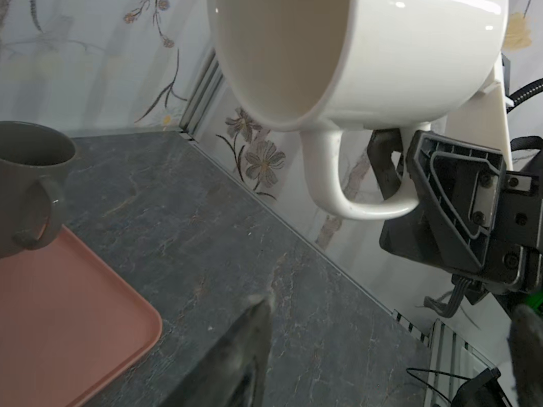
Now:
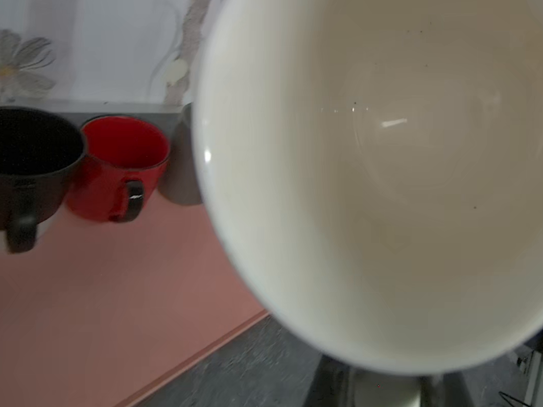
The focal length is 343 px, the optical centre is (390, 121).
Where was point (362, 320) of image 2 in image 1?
moved
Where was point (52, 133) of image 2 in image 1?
out of view
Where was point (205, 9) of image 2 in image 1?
[5, 8]
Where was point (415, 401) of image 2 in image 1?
moved
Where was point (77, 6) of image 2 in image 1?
out of view
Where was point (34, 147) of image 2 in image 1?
out of view
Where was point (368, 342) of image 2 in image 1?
moved
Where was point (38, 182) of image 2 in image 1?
out of view
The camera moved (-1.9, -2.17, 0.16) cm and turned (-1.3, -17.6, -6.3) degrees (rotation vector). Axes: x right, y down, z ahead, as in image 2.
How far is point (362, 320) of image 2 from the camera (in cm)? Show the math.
Match in image 1: it moved, so can't triangulate
Depth ≈ 6.7 cm
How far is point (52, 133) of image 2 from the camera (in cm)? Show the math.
Match in image 1: out of view, so can't triangulate
Depth ≈ 34.1 cm
